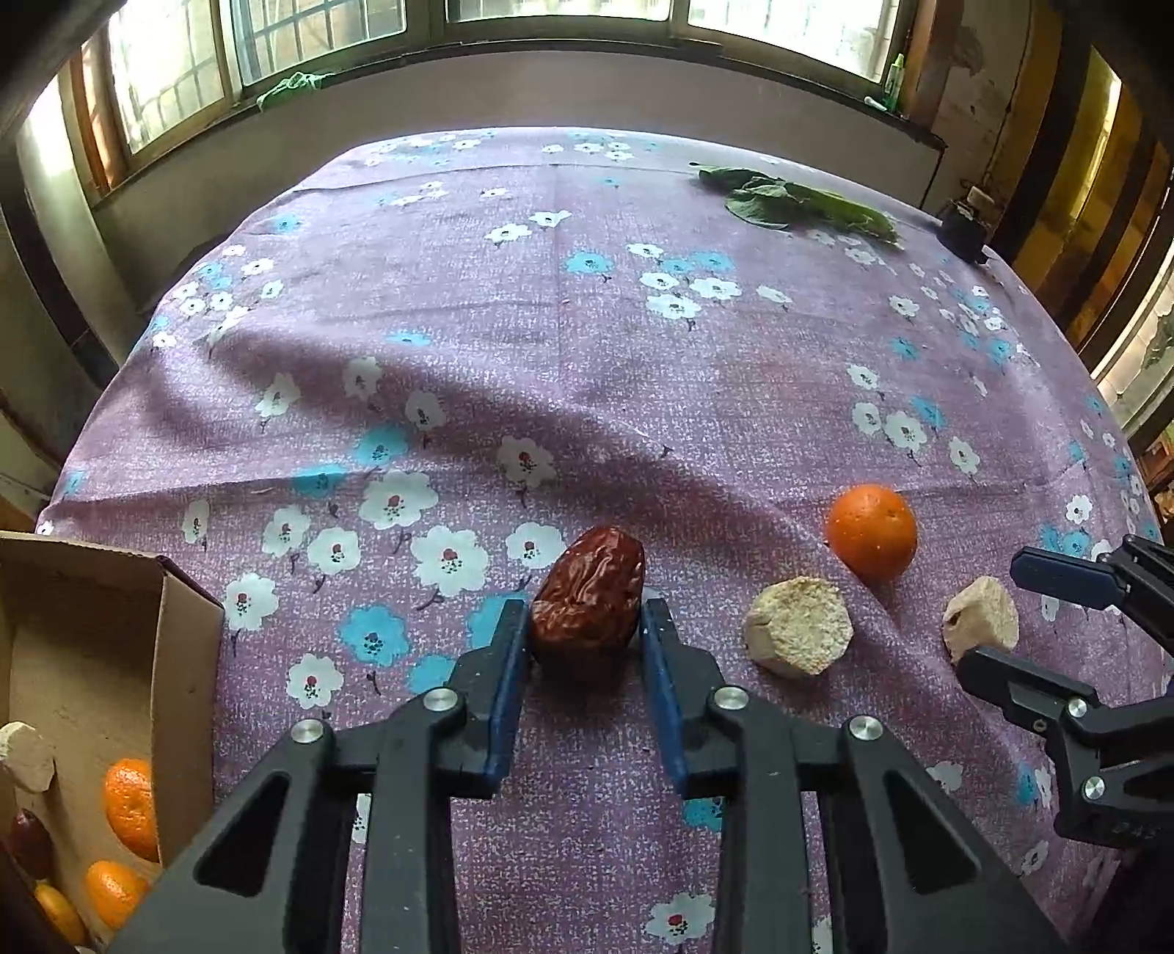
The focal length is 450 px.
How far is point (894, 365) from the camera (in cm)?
20.0
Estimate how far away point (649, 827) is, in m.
0.097
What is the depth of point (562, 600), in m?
0.111
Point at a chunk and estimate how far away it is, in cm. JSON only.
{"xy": [797, 627], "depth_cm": 11.3}
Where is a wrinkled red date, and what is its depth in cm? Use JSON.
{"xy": [585, 610], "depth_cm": 10.8}
